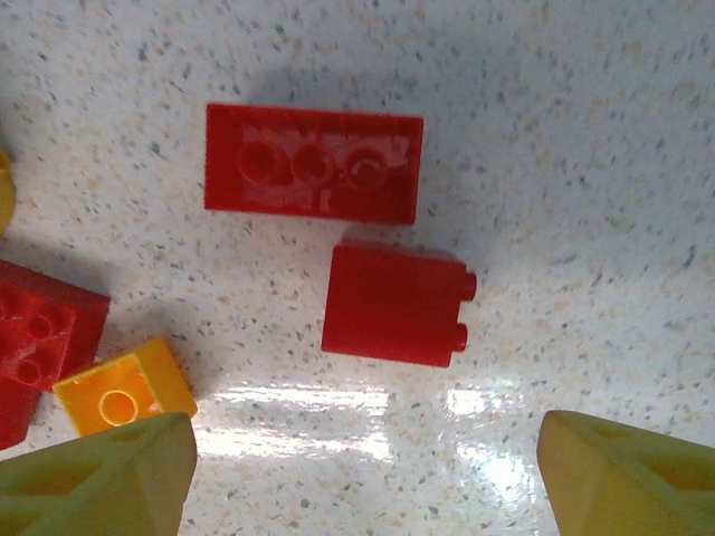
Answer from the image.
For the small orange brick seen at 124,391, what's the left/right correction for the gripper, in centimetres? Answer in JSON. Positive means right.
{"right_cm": -7.9}

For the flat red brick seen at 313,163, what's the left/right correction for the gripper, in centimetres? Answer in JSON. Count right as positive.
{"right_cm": -1.5}

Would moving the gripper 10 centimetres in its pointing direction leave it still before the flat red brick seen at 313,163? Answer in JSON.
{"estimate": false}

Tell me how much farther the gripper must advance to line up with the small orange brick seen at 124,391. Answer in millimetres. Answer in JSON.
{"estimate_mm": 42}

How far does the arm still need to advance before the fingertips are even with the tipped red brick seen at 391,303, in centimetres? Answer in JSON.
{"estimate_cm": 4.4}

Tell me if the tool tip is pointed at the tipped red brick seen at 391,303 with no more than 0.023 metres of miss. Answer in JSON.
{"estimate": true}

